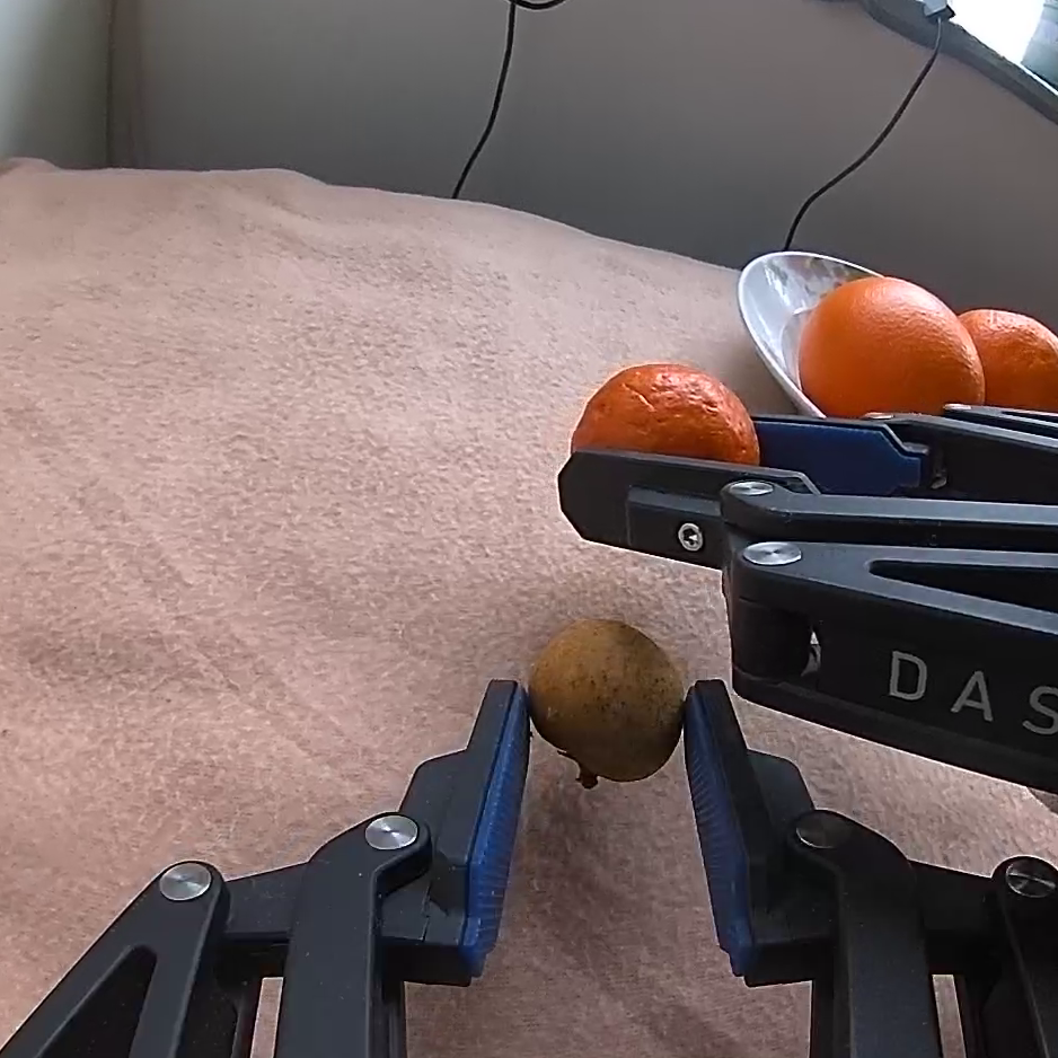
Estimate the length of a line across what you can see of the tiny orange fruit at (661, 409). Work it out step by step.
True size: about 3.5 cm
Endpoints: (586, 404), (750, 416)
Apparent size = sqrt((750 - 586)^2 + (416 - 404)^2) = 164 px
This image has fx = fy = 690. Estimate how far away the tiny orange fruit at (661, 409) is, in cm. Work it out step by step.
Depth = focal length * true size / apparent size = 690 * 3.5 / 164 = 14.7 cm
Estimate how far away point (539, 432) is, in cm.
20.3
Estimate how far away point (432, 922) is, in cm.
6.7
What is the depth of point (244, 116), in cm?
34.5
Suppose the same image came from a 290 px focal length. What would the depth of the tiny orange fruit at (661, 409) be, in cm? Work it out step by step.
Depth = focal length * true size / apparent size = 290 * 3.5 / 164 = 6.2 cm
